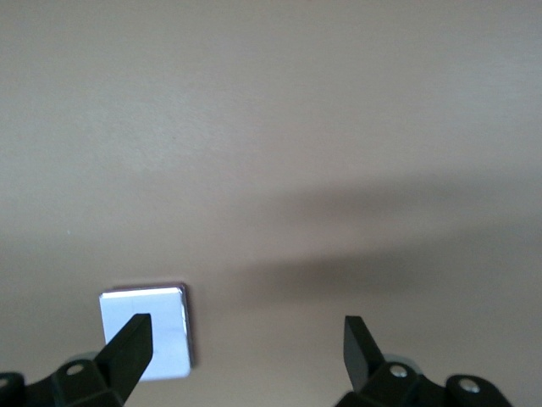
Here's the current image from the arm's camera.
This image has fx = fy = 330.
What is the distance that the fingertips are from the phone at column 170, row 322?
15.4 cm.

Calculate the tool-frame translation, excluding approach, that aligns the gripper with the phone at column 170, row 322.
Left 7.9 cm and down 5.8 cm.

